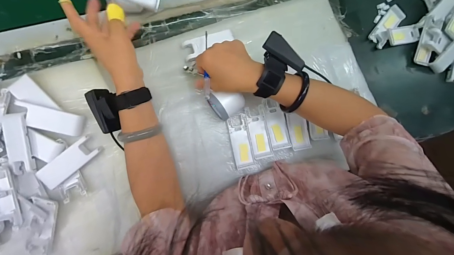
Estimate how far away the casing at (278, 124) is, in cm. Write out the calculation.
Endpoints: (269, 98), (281, 149)
True size ≈ 10.7 cm
Size in pixels = √((281 - 269)² + (149 - 98)²) = 52 px
Focal length ≈ 210 px
Distance from the camera = focal length · true size / size in pixels = 210 · 10.7 / 52 = 43.2 cm
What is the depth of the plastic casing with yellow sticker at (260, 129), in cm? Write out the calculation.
Endpoints: (252, 107), (264, 158)
True size ≈ 10.5 cm
Size in pixels = √((264 - 252)² + (158 - 107)²) = 52 px
Distance from the camera = focal length · true size / size in pixels = 210 · 10.5 / 52 = 42.4 cm
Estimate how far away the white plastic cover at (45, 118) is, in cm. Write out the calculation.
Endpoints: (13, 103), (85, 121)
True size ≈ 12.5 cm
Size in pixels = √((85 - 13)² + (121 - 103)²) = 74 px
Distance from the camera = focal length · true size / size in pixels = 210 · 12.5 / 74 = 35.5 cm
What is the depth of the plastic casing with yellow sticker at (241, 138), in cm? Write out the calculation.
Endpoints: (234, 115), (245, 168)
True size ≈ 11.0 cm
Size in pixels = √((245 - 234)² + (168 - 115)²) = 54 px
Distance from the camera = focal length · true size / size in pixels = 210 · 11.0 / 54 = 42.8 cm
